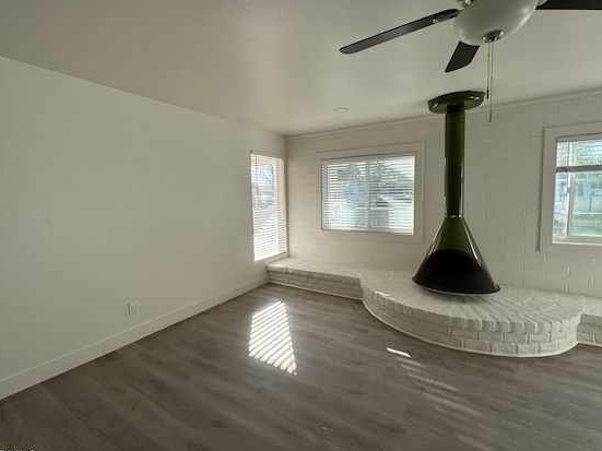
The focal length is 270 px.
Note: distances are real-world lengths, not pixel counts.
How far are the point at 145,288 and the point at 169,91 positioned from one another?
2036 mm

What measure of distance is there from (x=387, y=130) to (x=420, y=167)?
0.73m

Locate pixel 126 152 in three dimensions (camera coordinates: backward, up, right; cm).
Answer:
(-265, 73, -173)

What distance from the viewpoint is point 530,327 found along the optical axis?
7.96ft

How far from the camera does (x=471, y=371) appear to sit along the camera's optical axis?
2.29 meters

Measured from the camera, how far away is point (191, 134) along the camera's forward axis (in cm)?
323

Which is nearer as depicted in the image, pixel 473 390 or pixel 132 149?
pixel 473 390

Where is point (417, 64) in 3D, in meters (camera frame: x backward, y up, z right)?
(-2.15, 1.29, 0.93)

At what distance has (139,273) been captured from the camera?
2828mm

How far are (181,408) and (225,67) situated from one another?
2538 millimetres

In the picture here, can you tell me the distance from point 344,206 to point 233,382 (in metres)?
3.00

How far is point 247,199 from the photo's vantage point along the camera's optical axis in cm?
406

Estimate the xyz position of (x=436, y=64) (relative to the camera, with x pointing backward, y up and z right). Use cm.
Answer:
(-216, 129, 109)

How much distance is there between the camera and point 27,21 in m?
1.51

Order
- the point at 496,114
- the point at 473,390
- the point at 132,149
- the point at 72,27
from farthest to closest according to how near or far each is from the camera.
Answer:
the point at 496,114 → the point at 132,149 → the point at 473,390 → the point at 72,27

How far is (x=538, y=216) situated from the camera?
3.15 metres

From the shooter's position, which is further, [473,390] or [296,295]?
[296,295]

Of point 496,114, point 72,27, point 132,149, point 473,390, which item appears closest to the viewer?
point 72,27

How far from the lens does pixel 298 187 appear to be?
4.76 m

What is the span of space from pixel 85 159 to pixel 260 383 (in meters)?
2.43

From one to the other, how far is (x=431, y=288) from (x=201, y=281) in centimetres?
274

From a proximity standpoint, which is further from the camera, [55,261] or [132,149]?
[132,149]

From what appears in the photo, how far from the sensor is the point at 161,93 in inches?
104
